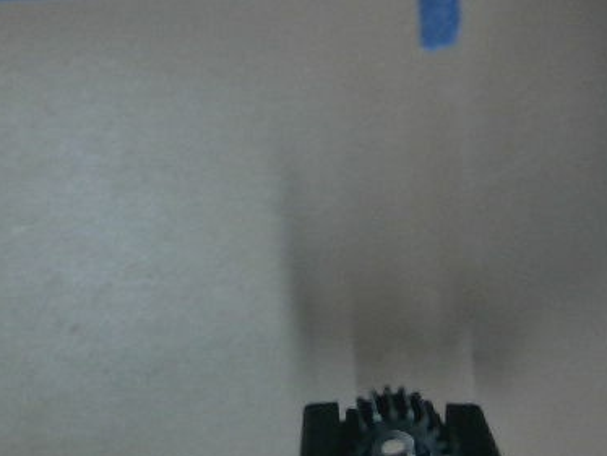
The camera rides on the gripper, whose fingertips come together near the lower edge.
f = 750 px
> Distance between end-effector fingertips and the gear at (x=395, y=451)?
~0.6 in
